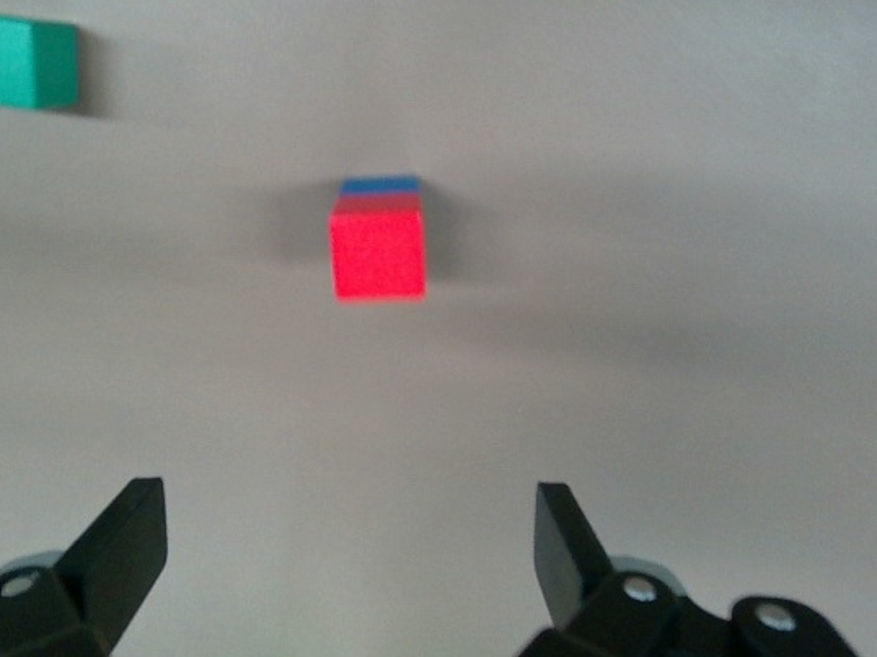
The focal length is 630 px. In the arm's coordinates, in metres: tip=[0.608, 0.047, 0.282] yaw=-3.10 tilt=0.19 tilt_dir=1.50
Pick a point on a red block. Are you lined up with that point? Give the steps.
Red block: at (380, 250)
Where the gripper would land: (382, 274)
Error right in the picture ≈ -0.001 m
Error up in the picture ≈ 0.013 m
Picture right, in the arm's axes = (cos(yaw), sin(yaw)) = (cos(-3.10), sin(-3.10)) = (-0.999, -0.042)
Picture up, in the arm's axes = (-sin(yaw), cos(yaw)) = (0.042, -0.999)
Move = error right × picture right + error up × picture up = -0.001 × (-0.999, -0.042) + 0.013 × (0.042, -0.999) = (0.002, -0.013) m
New position = tip + move = (0.608, 0.047) + (0.002, -0.013) = (0.610, 0.034) m
Distance to move = √(0.002² + (-0.013)²) = 0.013 m
Lined up (within 0.02 m)? 0.013 < 0.02, so yes
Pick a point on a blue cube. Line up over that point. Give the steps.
Blue cube: at (380, 183)
Where the gripper would land: (382, 274)
Error right in the picture ≈ -0.005 m
Error up in the picture ≈ 0.034 m
Picture right, in the arm's axes = (cos(yaw), sin(yaw)) = (cos(-3.10), sin(-3.10)) = (-0.999, -0.042)
Picture up, in the arm's axes = (-sin(yaw), cos(yaw)) = (0.042, -0.999)
Move = error right × picture right + error up × picture up = -0.005 × (-0.999, -0.042) + 0.034 × (0.042, -0.999) = (0.006, -0.034) m
New position = tip + move = (0.608, 0.047) + (0.006, -0.034) = (0.614, 0.013) m
Distance to move = √(0.006² + (-0.034)²) = 0.035 m
Lined up before the move (within 0.02 m)? 0.035 ≥ 0.02, so no
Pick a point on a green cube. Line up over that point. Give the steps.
Green cube: at (12, 57)
Where the gripper would land: (382, 274)
Error right in the picture ≈ -0.206 m
Error up in the picture ≈ 0.114 m
Picture right, in the arm's axes = (cos(yaw), sin(yaw)) = (cos(-3.10), sin(-3.10)) = (-0.999, -0.042)
Picture up, in the arm's axes = (-sin(yaw), cos(yaw)) = (0.042, -0.999)
Move = error right × picture right + error up × picture up = -0.206 × (-0.999, -0.042) + 0.114 × (0.042, -0.999) = (0.211, -0.105) m
New position = tip + move = (0.608, 0.047) + (0.211, -0.105) = (0.819, -0.058) m
Distance to move = √(0.211² + (-0.105)²) = 0.236 m
Lined up before the move (within 0.02 m)? 0.236 ≥ 0.02, so no
